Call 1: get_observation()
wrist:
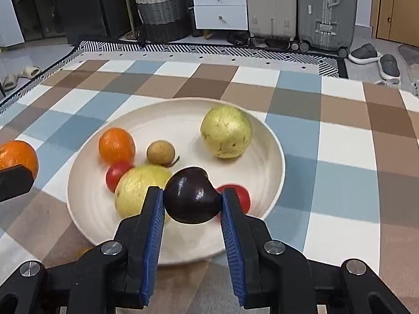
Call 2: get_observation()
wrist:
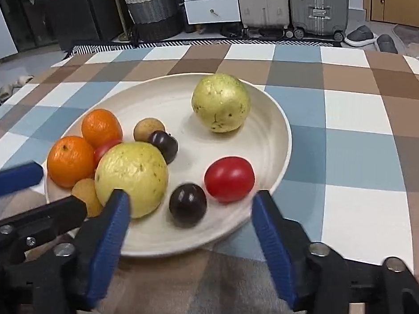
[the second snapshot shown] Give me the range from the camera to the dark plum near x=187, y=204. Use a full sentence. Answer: The photo places the dark plum near x=187, y=204 at a depth of 0.163 meters.
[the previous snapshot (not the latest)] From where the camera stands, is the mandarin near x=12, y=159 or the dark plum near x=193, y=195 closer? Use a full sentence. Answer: From the camera's viewpoint, the closer of the mandarin near x=12, y=159 and the dark plum near x=193, y=195 is the dark plum.
